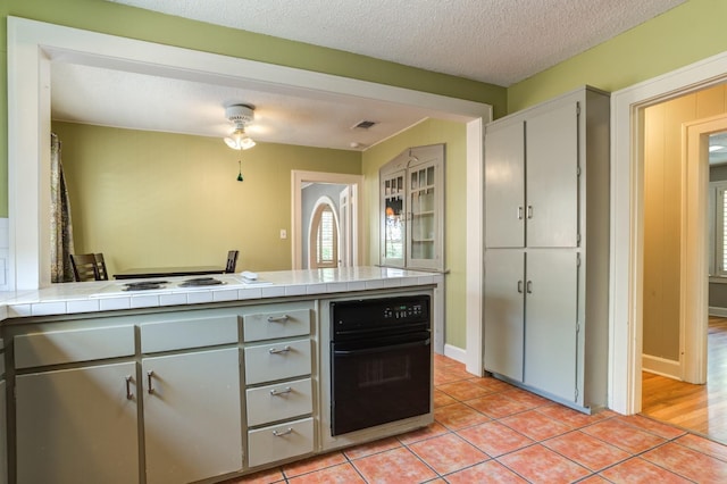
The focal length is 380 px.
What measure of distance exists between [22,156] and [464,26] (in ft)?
8.26

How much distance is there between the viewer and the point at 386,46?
8.45ft

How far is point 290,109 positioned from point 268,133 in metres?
0.94

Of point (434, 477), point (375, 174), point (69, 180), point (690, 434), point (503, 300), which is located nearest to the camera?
point (434, 477)

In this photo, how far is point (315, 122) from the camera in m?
4.14

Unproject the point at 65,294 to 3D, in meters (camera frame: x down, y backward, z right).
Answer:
(0.22, -1.63, -1.27)

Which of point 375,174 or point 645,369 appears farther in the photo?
point 375,174

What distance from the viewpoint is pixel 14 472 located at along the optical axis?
1.46 meters

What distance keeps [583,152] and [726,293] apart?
5.74 metres

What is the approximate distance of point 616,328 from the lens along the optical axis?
250cm

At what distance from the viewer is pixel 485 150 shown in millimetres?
3166

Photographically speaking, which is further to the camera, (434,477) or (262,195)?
(262,195)

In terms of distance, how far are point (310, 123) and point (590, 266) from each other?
120 inches

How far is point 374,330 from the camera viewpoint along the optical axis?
206 centimetres

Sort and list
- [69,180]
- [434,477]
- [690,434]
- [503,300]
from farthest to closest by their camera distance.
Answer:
[69,180]
[503,300]
[690,434]
[434,477]

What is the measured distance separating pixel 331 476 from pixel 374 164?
400 cm

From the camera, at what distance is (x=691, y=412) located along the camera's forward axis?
249 cm

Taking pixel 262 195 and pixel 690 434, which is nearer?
pixel 690 434

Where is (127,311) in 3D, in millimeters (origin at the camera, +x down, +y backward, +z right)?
(292, -1601, -986)

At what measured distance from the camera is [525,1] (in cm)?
212

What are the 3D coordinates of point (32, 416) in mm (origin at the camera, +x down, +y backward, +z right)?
(672, -1476, -1277)

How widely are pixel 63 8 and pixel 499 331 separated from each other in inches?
135

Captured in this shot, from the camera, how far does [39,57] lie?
193cm
